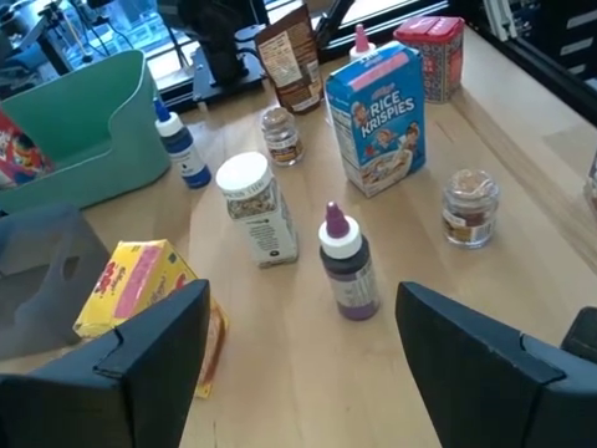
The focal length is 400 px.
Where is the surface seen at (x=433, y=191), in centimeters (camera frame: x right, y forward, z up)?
(13.1, 40.9, 3.2)

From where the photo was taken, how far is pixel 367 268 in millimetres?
293

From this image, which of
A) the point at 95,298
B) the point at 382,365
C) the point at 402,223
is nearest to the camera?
the point at 95,298

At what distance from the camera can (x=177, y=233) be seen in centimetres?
46.1

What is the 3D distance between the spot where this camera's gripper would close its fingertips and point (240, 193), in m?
0.220

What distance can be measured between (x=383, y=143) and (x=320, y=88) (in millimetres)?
203

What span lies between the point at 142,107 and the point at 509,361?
1.614ft

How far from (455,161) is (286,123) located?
0.604 ft

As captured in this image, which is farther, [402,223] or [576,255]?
[402,223]

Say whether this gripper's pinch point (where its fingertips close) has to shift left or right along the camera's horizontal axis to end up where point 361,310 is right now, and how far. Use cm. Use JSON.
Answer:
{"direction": "right", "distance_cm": 4.8}

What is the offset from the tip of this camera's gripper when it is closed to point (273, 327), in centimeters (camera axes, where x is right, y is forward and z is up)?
(-2.4, 24.0, -7.0)

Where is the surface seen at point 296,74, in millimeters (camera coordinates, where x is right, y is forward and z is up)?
(-4, 528, 195)

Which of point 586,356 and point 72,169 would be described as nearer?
point 586,356

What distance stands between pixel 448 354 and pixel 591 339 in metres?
0.171

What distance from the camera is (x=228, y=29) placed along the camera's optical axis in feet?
1.871

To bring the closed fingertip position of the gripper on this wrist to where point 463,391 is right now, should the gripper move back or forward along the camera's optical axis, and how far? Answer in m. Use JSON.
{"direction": "back", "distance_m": 0.032}

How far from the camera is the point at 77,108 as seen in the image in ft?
1.986

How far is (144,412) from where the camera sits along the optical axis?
2.50 inches

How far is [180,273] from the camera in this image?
0.293 m

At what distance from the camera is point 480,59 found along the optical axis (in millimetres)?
541

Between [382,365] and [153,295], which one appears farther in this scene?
[382,365]

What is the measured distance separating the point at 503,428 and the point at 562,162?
39.8 centimetres

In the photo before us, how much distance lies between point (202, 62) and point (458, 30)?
16.80 inches

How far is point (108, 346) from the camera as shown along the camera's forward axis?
6.5 centimetres

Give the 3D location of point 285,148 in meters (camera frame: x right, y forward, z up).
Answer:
(-0.016, 0.472, 0.088)

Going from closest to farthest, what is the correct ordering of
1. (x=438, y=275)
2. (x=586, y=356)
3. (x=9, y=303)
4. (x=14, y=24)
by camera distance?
(x=586, y=356), (x=438, y=275), (x=9, y=303), (x=14, y=24)

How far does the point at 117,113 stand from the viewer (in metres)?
0.447
